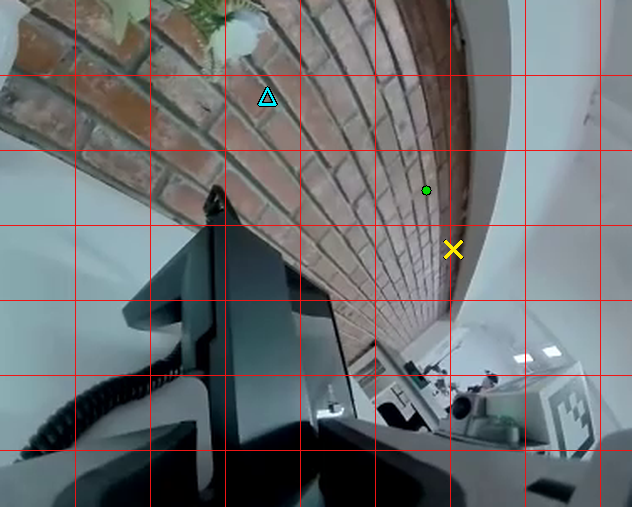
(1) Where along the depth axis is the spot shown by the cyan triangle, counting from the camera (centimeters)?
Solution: 35.1 centimetres
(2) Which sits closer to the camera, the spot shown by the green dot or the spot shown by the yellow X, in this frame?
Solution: the spot shown by the green dot
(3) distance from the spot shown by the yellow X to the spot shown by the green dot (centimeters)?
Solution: 69.2 centimetres
